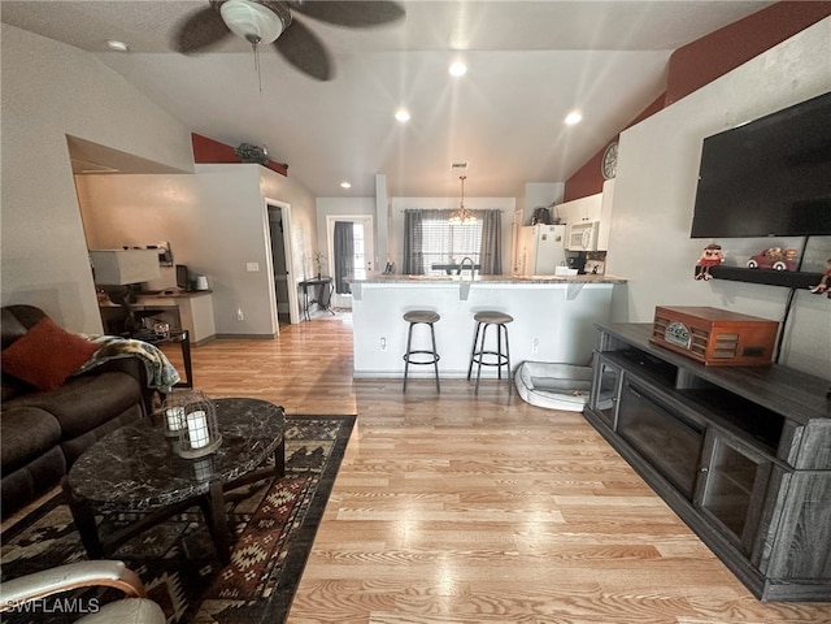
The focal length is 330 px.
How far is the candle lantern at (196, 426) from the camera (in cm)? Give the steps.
Edge pixels: (197, 393), (197, 458)
Real size ≈ 29.5 cm
Size in pixels = 458 − 393 = 65 px
Distance from the camera = focal length × real size ÷ size in pixels = 330 × 29.5 ÷ 65 = 149.8 cm
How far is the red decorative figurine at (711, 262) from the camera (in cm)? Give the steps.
Edge pixels: (718, 244), (699, 280)
Real size ≈ 25.7 cm
Size in pixels = √((718 − 699)² + (280 − 244)²) = 41 px
Distance from the camera = focal length × real size ÷ size in pixels = 330 × 25.7 ÷ 41 = 206.9 cm
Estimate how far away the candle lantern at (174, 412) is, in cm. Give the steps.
Edge pixels: (183, 389), (167, 436)
Real size ≈ 24.4 cm
Size in pixels = √((183 − 167)² + (436 − 389)²) = 50 px
Distance from the camera = focal length × real size ÷ size in pixels = 330 × 24.4 ÷ 50 = 161.0 cm
